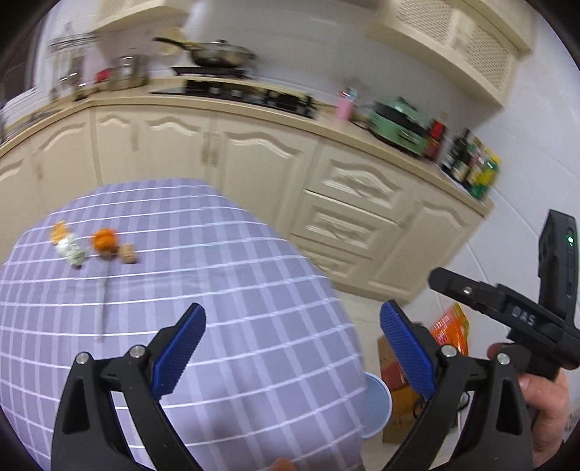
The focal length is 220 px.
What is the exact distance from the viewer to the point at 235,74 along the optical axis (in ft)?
2.71

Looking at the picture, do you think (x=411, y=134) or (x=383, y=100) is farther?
(x=383, y=100)

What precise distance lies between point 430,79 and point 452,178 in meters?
0.63

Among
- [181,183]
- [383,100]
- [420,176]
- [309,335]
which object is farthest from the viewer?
[383,100]

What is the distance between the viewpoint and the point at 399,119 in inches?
27.74

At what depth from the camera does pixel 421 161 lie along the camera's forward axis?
0.80 m

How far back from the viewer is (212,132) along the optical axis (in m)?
0.73

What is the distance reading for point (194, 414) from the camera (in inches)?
5.35

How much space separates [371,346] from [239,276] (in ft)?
3.32

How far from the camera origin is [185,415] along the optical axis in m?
0.13

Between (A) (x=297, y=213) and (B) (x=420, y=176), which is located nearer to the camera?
(B) (x=420, y=176)

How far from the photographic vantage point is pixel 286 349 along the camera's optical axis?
0.21 meters

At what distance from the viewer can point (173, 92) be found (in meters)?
0.72

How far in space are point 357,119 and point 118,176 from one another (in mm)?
1372

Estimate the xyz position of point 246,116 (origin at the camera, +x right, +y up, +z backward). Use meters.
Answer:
(-0.158, 0.441, -0.685)

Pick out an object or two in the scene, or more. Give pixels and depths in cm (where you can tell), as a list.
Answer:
- light blue bin [377, 405]: 60.4 cm
- orange peel [104, 241]: 20.4 cm
- white crumpled wrapper [71, 250]
- purple checked tablecloth [217, 275]: 25.3 cm
- brown scrap [129, 253]: 22.1 cm

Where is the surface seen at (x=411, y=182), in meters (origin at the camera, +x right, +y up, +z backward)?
(0.455, 0.229, -0.737)

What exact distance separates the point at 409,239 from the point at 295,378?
89.8 cm
